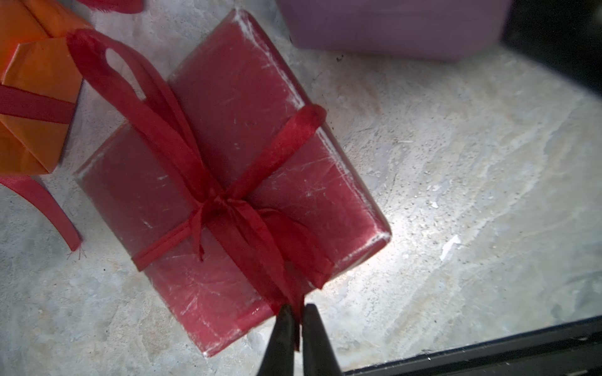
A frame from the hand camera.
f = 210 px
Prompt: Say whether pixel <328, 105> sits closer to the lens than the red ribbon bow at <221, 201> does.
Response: No

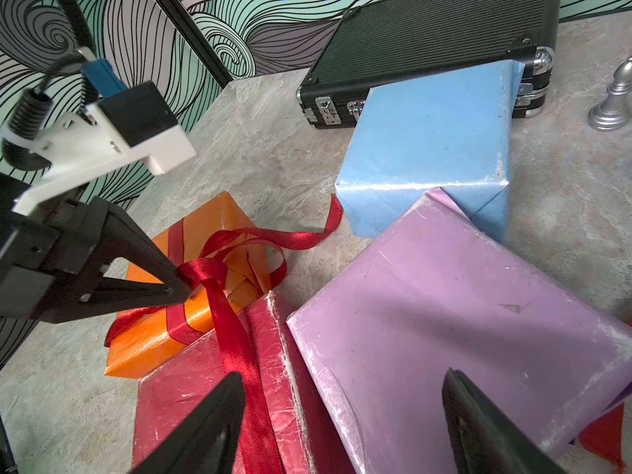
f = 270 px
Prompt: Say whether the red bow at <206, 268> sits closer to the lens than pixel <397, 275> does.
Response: No

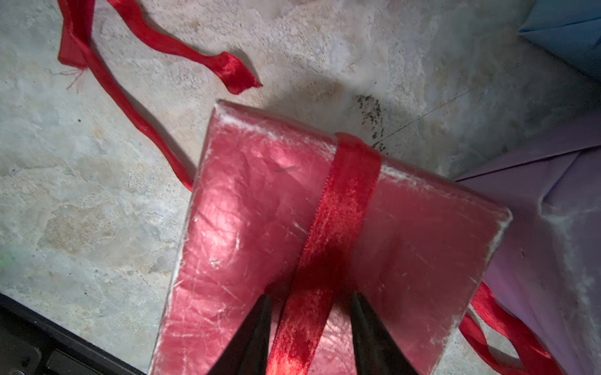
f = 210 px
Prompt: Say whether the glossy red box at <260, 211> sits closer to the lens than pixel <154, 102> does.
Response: Yes

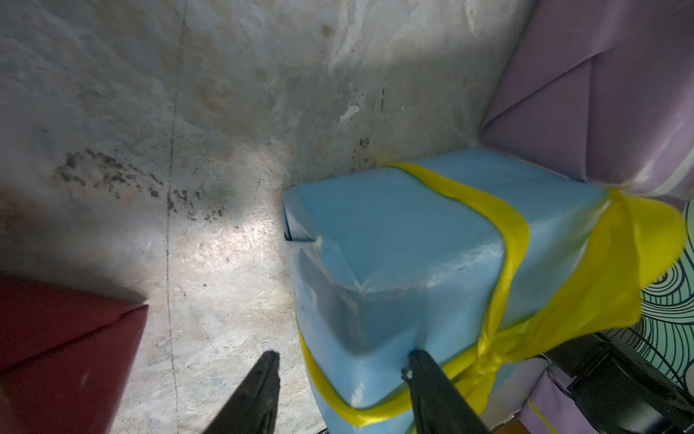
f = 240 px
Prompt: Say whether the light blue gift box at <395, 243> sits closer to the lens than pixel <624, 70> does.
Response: Yes

